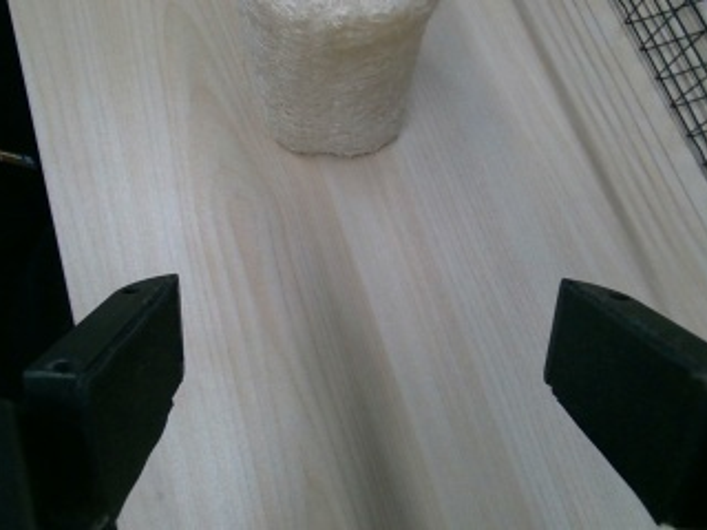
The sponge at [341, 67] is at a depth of 5.4 inches.
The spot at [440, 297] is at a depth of 7.0 inches.
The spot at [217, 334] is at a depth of 6.8 inches.
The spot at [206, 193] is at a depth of 7.3 inches.
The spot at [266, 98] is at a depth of 6.5 inches.
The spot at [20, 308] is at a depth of 10.5 inches.
